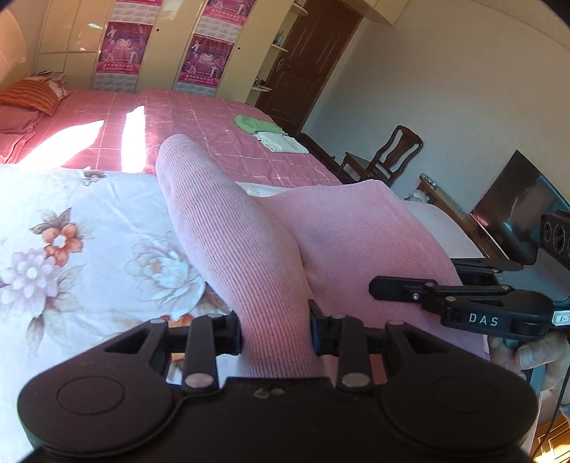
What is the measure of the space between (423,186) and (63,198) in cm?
238.1

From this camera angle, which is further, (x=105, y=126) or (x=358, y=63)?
(x=358, y=63)

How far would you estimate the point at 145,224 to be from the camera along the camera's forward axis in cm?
28.9

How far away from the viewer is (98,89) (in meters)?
1.473

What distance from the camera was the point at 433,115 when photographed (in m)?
2.018

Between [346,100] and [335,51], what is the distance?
68.4 centimetres

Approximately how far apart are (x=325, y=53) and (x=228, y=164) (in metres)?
2.635

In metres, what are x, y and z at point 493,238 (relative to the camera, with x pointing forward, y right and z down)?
(1.506, 1.593, -0.032)

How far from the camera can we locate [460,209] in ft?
6.181

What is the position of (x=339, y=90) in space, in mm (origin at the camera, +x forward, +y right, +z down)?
(2880, 750, -1904)

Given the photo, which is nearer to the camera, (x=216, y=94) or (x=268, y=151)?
(x=268, y=151)

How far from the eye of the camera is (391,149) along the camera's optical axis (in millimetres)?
2467

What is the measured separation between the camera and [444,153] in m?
2.011

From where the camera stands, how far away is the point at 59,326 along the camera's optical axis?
0.163 meters

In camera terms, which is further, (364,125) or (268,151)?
(364,125)

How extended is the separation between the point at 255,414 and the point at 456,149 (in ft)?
8.543

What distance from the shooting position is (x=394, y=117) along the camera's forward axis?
7.779 ft

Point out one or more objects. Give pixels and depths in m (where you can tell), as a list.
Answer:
- garment [341,232]
- floral bed [71,249]: 0.217 m
